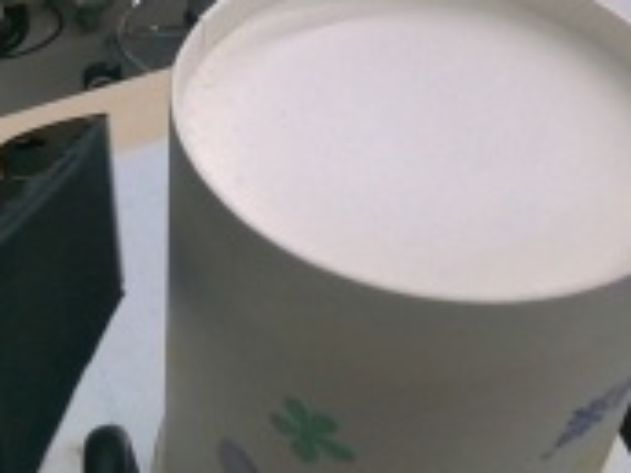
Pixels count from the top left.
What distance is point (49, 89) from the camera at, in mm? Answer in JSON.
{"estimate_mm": 1381}

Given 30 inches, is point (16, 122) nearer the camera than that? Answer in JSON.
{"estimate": true}

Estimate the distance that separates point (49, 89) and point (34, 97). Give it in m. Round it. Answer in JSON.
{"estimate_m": 0.03}

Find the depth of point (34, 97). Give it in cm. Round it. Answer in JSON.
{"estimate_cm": 136}

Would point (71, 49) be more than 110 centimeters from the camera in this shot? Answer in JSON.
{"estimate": true}

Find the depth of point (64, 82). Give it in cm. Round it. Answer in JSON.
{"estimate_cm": 139}

